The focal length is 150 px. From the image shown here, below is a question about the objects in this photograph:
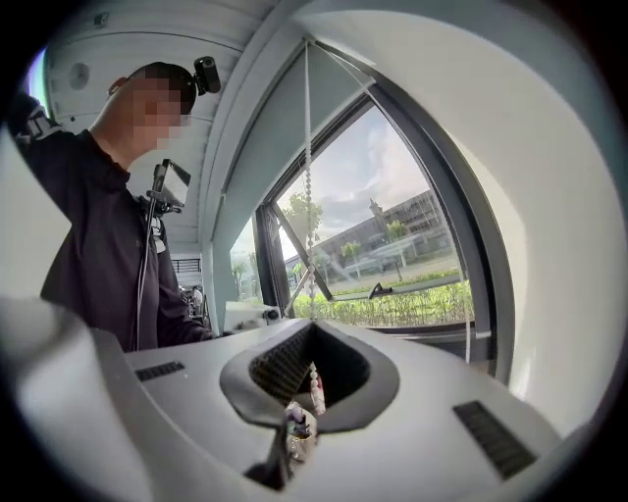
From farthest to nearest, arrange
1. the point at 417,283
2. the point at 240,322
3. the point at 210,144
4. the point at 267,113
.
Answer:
the point at 210,144 > the point at 267,113 > the point at 417,283 > the point at 240,322

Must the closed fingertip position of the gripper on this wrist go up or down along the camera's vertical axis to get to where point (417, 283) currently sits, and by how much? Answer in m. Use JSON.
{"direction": "down", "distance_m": 0.107}

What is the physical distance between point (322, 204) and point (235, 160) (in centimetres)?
121.8

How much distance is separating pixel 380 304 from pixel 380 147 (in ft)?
2.377

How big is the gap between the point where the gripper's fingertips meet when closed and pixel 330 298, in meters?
0.909

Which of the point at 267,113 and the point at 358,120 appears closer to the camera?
the point at 358,120

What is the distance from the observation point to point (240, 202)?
3.719 ft

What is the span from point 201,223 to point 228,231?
1527 mm

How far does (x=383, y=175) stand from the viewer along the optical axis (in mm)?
514

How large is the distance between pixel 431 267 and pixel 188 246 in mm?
4552

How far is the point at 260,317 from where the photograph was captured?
20.2cm

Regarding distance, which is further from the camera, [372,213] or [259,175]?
[259,175]

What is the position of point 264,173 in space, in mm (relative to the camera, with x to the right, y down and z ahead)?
(-304, -458, 817)

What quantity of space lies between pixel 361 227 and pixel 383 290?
33.4cm

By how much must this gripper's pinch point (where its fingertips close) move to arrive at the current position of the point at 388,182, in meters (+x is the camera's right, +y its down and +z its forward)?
(0.292, -0.309, 0.409)

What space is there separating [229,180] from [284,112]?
1140mm

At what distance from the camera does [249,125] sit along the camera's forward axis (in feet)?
3.175

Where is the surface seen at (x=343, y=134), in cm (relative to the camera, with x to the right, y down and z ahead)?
(12.3, -47.8, 52.8)

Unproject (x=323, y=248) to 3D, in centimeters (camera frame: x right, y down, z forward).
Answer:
(5.0, 0.0, 84.6)

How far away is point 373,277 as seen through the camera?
2.348 ft

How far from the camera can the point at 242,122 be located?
0.940 m

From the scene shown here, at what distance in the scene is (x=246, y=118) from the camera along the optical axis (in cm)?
91.1

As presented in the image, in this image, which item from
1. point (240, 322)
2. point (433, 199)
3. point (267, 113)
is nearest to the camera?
point (240, 322)

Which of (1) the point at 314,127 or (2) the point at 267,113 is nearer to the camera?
(1) the point at 314,127

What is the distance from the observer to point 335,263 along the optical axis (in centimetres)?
83.4

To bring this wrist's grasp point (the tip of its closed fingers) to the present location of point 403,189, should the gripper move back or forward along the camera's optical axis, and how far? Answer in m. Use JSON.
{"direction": "forward", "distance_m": 0.385}

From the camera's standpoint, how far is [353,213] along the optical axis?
2.120 ft
